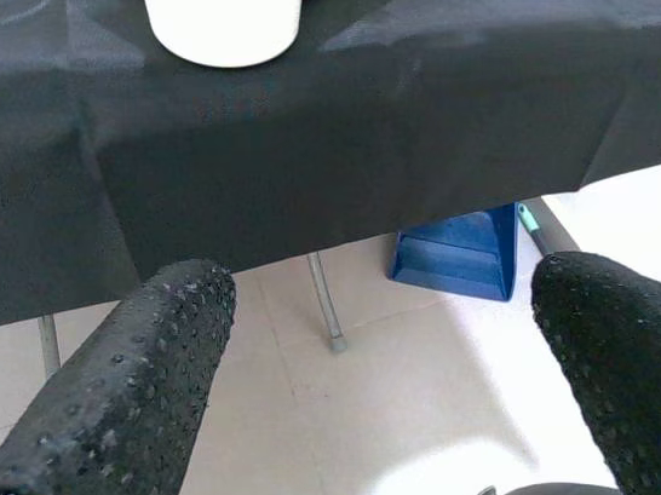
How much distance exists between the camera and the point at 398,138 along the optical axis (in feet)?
0.840

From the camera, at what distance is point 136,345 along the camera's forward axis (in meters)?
0.067

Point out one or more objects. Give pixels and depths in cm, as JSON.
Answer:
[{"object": "blue dustpan", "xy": [457, 257], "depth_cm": 90.0}]

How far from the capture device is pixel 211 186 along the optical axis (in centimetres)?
23.6

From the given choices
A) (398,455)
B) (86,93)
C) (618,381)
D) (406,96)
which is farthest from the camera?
(398,455)

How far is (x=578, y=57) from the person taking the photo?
261 mm

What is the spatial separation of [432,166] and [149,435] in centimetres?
23.8

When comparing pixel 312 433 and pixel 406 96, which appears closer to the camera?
pixel 406 96

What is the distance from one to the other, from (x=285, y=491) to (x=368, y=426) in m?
0.160

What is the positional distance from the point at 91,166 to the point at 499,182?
0.228m

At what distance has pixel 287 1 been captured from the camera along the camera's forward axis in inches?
7.31

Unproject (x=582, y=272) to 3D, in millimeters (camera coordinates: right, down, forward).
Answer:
(44, 4, 86)

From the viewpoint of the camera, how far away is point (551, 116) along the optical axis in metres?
0.282

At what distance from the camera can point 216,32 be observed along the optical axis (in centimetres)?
18.4

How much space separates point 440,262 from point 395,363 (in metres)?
0.196

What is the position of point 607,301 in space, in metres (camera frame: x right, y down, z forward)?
(0.044, 0.009, 0.078)

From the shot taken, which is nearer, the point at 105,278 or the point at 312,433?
the point at 105,278

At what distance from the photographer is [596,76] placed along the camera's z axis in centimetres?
27.2
